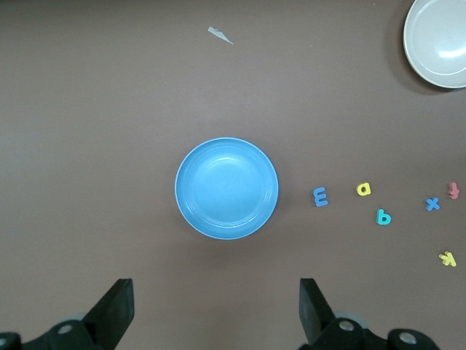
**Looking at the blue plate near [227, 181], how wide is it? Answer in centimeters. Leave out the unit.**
19.6

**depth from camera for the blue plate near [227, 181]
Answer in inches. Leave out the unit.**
21.9

